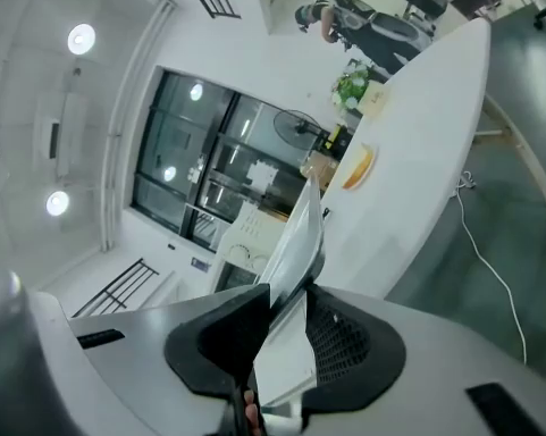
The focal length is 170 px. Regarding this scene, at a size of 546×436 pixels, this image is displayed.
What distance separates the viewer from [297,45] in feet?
6.867

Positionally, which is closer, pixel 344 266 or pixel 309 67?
pixel 344 266

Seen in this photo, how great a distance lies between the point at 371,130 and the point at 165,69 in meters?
4.621

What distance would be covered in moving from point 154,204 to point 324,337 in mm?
4787

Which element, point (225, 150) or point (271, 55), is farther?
point (225, 150)

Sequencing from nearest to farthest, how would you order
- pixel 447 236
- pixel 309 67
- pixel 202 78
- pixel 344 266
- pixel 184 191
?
pixel 447 236 < pixel 344 266 < pixel 309 67 < pixel 202 78 < pixel 184 191

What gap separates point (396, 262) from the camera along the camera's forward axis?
19.6cm

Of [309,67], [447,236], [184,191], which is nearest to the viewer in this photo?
[447,236]

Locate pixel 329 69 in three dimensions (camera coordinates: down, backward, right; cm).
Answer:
(-245.4, -217.5, 90.3)

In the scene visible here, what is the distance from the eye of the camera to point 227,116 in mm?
2975

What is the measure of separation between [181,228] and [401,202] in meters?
4.358

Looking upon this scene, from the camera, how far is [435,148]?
0.182 metres

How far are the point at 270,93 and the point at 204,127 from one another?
1479mm

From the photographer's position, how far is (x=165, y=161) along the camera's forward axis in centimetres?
344.7

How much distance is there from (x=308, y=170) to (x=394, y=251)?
2676mm

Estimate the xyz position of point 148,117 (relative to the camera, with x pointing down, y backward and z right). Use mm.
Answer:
(-2221, -3137, -2912)

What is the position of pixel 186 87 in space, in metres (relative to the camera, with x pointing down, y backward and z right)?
(-2.649, -2.852, -1.857)

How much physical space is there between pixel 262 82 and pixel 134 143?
3118 millimetres

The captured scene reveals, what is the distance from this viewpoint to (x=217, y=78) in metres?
2.505

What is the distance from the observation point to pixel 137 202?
153.87 inches

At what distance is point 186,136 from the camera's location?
125.98 inches

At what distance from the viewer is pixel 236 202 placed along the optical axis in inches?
139.13
